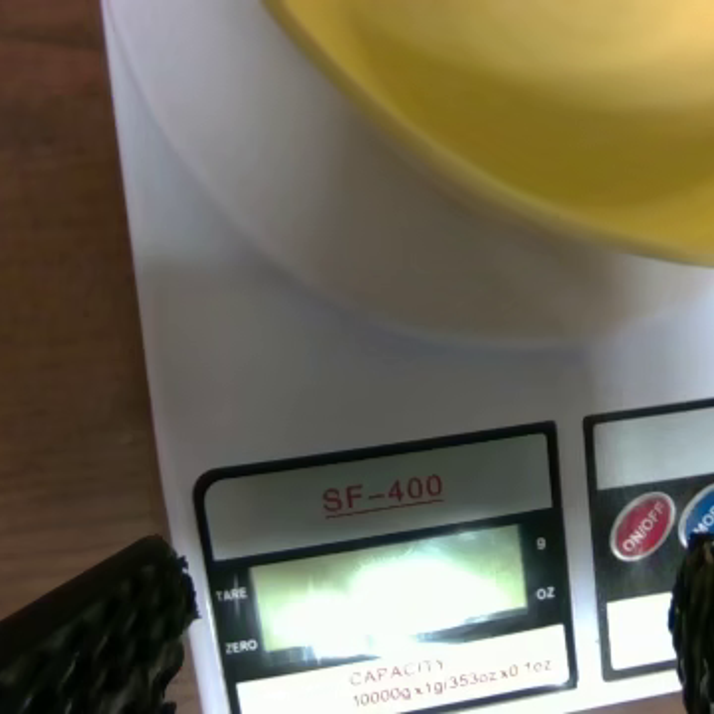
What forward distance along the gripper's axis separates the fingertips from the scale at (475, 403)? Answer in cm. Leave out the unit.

3.4

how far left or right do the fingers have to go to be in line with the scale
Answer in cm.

right: 0.8

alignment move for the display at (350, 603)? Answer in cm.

left: 1.6 / down: 2.4

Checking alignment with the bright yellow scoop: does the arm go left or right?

right

